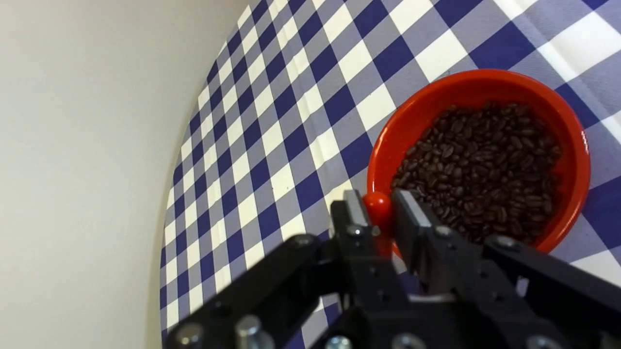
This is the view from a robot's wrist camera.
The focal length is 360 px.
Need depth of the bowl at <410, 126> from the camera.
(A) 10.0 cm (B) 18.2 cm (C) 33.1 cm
(C)
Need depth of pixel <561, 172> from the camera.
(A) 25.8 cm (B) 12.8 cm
(A)
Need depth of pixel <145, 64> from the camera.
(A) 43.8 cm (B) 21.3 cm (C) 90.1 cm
(C)
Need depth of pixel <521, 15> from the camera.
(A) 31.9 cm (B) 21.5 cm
(A)
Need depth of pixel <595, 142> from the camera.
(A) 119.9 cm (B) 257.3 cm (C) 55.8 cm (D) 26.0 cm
(D)
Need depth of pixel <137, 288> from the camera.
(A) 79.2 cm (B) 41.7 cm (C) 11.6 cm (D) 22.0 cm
(A)
